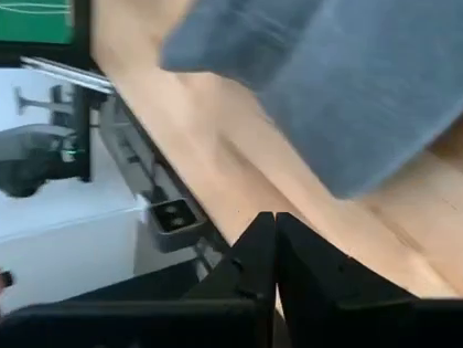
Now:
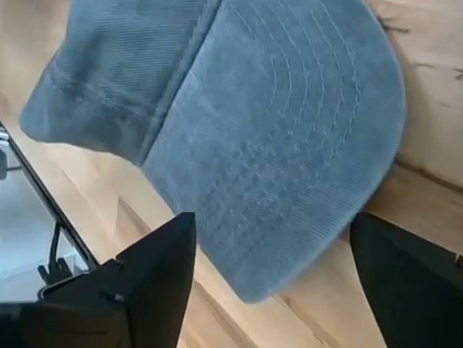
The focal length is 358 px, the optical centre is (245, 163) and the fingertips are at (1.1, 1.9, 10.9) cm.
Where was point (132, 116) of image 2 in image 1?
[273, 40]
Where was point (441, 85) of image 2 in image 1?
out of view
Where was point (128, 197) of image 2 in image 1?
[229, 129]
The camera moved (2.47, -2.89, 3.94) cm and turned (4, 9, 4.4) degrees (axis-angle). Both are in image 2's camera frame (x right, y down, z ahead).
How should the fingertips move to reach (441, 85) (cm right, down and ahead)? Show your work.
In image 1: out of view, so can't triangulate
Estimated depth ~ 11.0 cm
Right of the camera = (x - centre x) * depth / focal length = (441 - 245) * 11.0 / 358 = 6.0 cm
Down from the camera = (y - centre y) * depth / focal length = (85 - 163) * 11.0 / 358 = -2.4 cm
Offset = (right, down, depth) - fingertips = (6.0, -2.4, 11.0) - (1.1, 1.9, 10.9) = (4.9, -4.3, 0.1) cm
Would the fingertips close on that exact spot? no
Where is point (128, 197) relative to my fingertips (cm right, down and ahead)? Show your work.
In image 1: (229, 129)
Lens distortion: small
With the camera's turn undone = (229, 129) rotated by (-4, -9, -4.4) degrees = (170, 157)
Parallax in x = 170 - 128 = 42 px
Pixels from centre = 170 - 245 = -75 px
Depth = (focal length * move right - pixels from centre * move ahead) / parallax = (358 * 2.47 - (-75) * 3.94) / 42 = (884.26 - (-295.5)) / 42 = 1179.76 / 42 = 28.1 cm
Right of the camera = (x - centre x) * depth / focal length = (128 - 245) * 28.1 / 358 = -9.2 cm
Down from the camera = (y - centre y) * depth / focal length = (197 - 163) * 28.1 / 358 = 2.7 cm
Offset = (right, down, depth) - fingertips = (-9.2, 2.7, 28.1) - (1.1, 1.9, 10.9) = (-10.3, 0.8, 17.2) cm
Would the fingertips close on that exact spot? no
